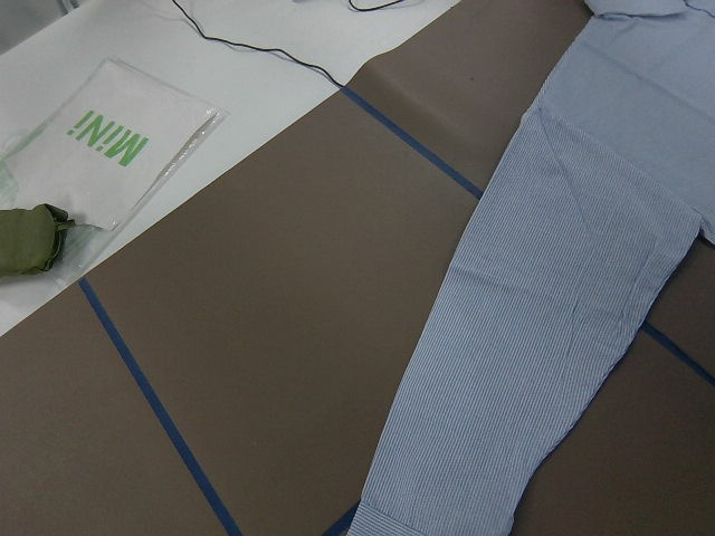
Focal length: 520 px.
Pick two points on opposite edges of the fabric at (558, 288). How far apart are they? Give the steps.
True span ~ 18.4 cm
Edge pixels: (462, 239), (637, 328)
Span in the image = sqrt((637 - 462)**2 + (328 - 239)**2) = 196 px
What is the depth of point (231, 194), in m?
0.624
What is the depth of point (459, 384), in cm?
47.8
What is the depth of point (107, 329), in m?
0.564
